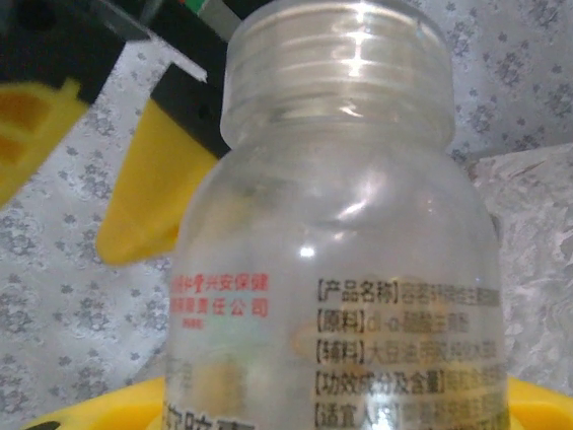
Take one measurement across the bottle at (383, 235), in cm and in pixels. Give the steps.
Physical span ≈ 4.8 cm
Opposite edges: (180, 235), (495, 235)
Apparent span = 495 - 180 = 315 px
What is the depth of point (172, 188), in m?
0.14
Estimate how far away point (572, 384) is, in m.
0.28
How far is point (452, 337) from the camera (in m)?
0.05
